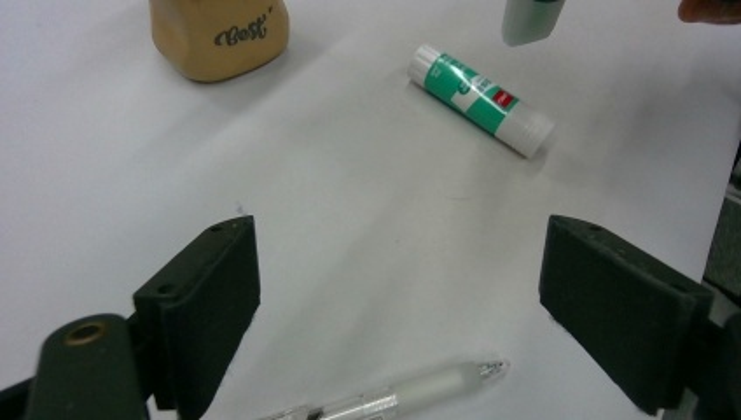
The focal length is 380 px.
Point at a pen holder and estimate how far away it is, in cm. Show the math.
Pixel: (217, 37)
Opposite edges: (154, 41), (287, 41)
Apparent span = 287 - 154 = 133 px
Real span ≈ 7.9 cm
Depth = focal length · real span / apparent span = 380 · 7.9 / 133 = 22.6 cm
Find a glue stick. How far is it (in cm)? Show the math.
Pixel: (448, 79)
Opposite edges: (414, 57), (542, 141)
Apparent span = √((542 - 414)² + (141 - 57)²) = 153 px
Real span ≈ 9.4 cm
Depth = focal length · real span / apparent span = 380 · 9.4 / 153 = 23.3 cm
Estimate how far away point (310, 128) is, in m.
0.233
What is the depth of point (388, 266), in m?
0.194
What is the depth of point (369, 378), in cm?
16.7
